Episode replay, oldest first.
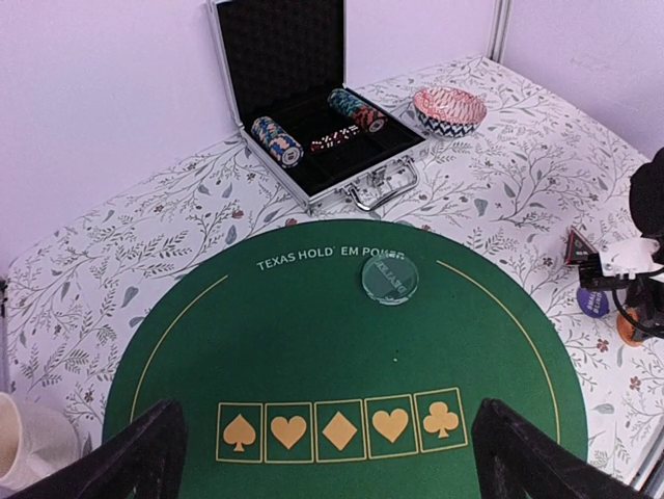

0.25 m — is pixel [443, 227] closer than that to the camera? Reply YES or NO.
NO

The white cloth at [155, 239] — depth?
Around 0.431 m.

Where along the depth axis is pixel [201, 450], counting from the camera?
Estimated at 0.271 m.

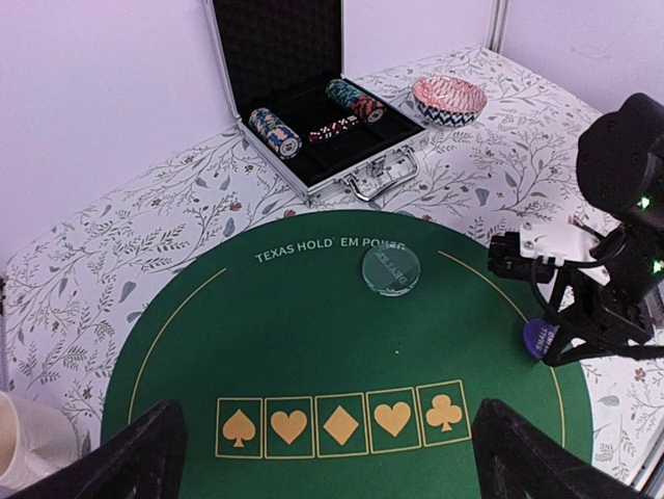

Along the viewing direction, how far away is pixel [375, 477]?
About 0.247 m from the camera.

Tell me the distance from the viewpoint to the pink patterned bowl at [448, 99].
About 0.531 m.

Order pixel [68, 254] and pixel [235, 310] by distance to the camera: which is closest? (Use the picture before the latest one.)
That would be pixel [235, 310].

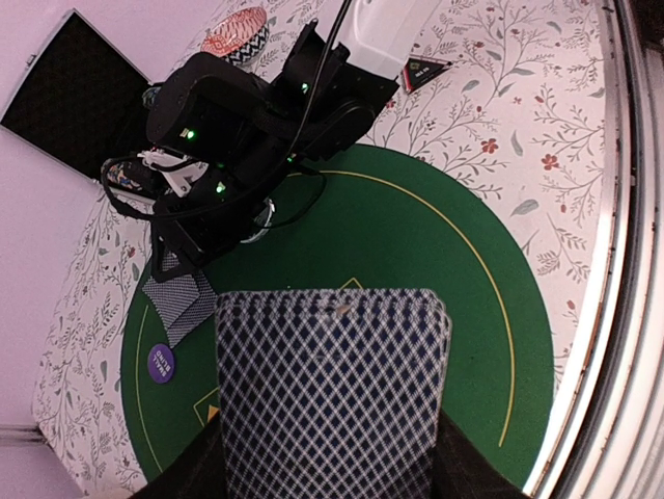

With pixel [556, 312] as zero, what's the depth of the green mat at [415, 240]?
The green mat at [415, 240] sits 0.063 m further back.

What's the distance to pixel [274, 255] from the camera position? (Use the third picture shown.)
Pixel [274, 255] sits about 0.359 m away.

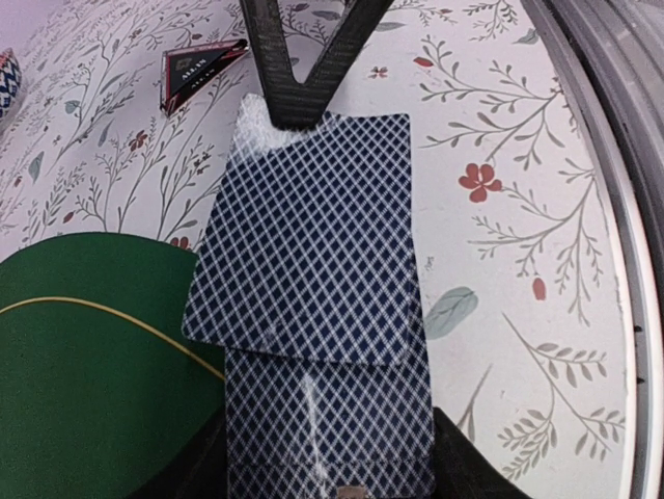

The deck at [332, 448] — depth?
Looks like 0.076 m.

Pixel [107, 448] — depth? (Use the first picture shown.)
It's roughly 0.061 m from the lens.

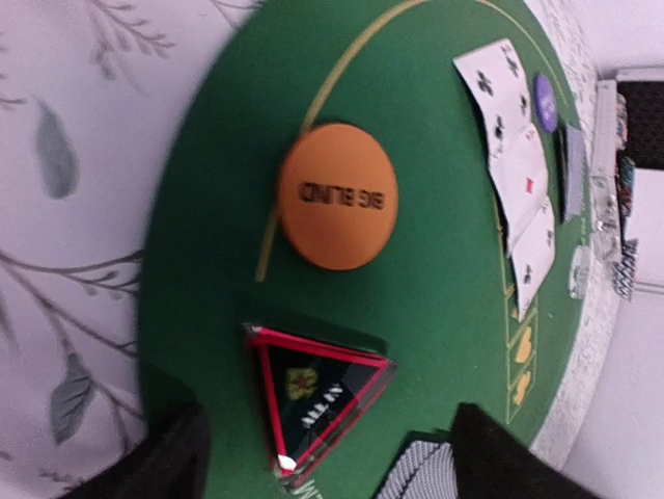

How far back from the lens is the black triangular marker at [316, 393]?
Somewhere near 0.114 m.

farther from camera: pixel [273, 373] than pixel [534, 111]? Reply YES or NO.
NO

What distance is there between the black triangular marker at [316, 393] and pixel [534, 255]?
Best guess: 0.190 m.

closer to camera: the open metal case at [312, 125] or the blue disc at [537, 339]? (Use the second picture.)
Closer: the blue disc

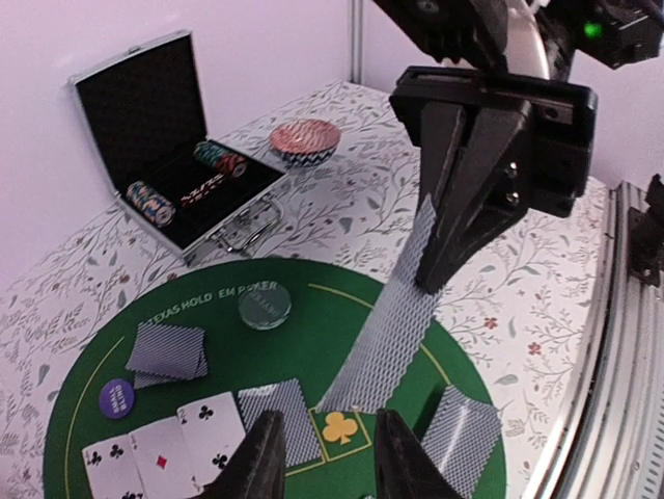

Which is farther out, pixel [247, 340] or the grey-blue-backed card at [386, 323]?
Pixel [247, 340] is further.

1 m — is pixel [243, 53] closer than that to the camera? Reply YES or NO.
YES

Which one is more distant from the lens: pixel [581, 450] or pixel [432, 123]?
Pixel [581, 450], I'd say.

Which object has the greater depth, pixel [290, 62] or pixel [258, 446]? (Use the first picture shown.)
Pixel [290, 62] is further.

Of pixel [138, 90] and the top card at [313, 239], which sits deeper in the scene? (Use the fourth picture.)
I think pixel [138, 90].

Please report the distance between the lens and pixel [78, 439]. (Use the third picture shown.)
Roughly 0.391 m from the viewpoint.

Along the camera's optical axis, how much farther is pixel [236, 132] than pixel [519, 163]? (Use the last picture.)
Looks like 0.551 m.

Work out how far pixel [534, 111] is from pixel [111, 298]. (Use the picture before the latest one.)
Roughly 0.275 m.

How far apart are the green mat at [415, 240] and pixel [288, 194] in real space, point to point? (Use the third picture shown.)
Approximately 0.147 m.

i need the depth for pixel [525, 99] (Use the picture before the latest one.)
I'd say 0.200 m.

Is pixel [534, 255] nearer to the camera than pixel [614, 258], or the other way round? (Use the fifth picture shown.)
Pixel [534, 255] is closest.

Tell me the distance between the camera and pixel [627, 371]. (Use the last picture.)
Approximately 0.312 m.

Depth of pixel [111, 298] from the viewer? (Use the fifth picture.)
Its depth is about 0.079 m.

